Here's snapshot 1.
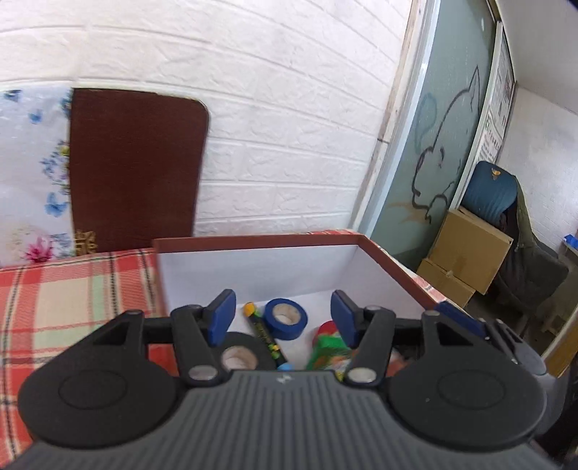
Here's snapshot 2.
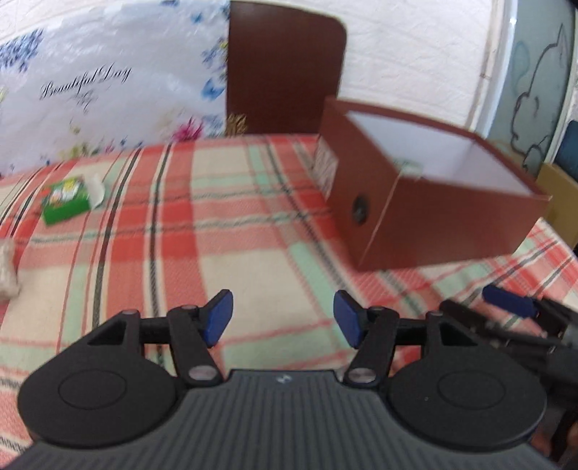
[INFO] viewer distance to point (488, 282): 8.8 inches
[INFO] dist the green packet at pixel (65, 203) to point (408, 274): 13.6 inches
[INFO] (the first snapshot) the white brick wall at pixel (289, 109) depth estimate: 17.4 inches
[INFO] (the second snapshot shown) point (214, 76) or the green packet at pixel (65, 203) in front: the green packet at pixel (65, 203)
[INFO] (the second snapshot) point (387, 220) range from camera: 7.1 inches
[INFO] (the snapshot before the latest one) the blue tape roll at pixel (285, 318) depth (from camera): 12.1 inches
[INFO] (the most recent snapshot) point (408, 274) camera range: 8.9 inches
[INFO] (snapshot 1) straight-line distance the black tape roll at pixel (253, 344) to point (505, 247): 46.7 inches
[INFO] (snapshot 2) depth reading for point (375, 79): 17.5 inches
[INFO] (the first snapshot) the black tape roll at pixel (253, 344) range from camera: 10.1 inches
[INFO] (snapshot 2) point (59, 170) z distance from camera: 11.5 inches
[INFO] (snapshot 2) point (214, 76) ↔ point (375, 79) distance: 12.2 inches
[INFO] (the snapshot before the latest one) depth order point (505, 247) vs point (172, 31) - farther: point (505, 247)
